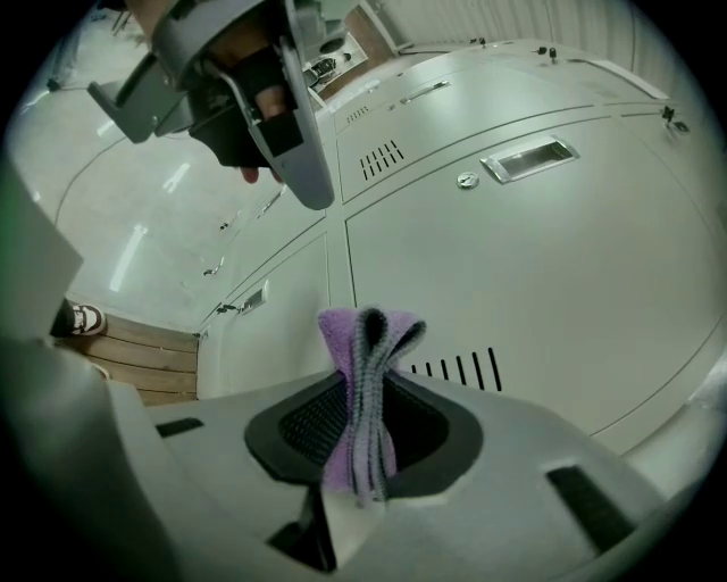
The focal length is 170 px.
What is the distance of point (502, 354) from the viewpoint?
91 mm

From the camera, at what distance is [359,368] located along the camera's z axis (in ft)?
0.306

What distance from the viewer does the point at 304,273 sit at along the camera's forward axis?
8.81 inches

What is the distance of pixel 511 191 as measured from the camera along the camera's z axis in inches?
4.31

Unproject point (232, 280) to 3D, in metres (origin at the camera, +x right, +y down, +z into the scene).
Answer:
(-0.378, -0.017, 0.415)

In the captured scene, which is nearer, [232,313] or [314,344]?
[314,344]

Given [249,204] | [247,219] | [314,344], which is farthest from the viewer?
[249,204]

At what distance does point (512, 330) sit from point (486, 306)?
0.024 metres

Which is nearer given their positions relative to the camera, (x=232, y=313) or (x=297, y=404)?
(x=297, y=404)

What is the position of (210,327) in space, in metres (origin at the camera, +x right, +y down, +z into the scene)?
(-0.536, 0.145, 0.466)

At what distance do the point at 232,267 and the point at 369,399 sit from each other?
56.7cm

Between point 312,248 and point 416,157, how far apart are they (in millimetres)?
180

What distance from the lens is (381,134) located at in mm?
233

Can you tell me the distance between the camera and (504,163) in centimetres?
11.6

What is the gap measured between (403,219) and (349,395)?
15.6 cm

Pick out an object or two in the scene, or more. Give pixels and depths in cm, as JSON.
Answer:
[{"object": "folded purple cloth", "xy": [362, 388], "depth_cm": 8.9}]

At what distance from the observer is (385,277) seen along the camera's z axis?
0.509 ft

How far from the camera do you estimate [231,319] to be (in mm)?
346
